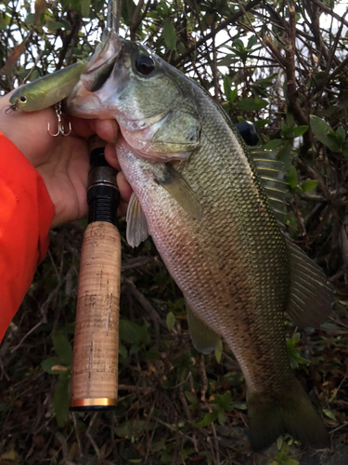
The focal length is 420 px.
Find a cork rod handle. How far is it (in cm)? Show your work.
Pixel: (98, 295)
Edges: (93, 408), (102, 148)
Size in pixels = √((102 - 93)² + (408 - 148)²) = 260 px
Physical size ≈ 16.3 cm
Distance from the camera = focal length · physical size / size in pixels = 420 · 16.3 / 260 = 26.3 cm
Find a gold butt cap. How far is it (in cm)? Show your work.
Pixel: (93, 403)
Edges: (70, 403), (116, 402)
Size in pixels = √((116 - 70)² + (403 - 402)²) = 46 px
Physical size ≈ 2.6 cm
Distance from the camera = focal length · physical size / size in pixels = 420 · 2.6 / 46 = 23.7 cm
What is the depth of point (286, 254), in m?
0.310
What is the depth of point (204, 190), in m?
0.285
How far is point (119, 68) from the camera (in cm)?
27.8
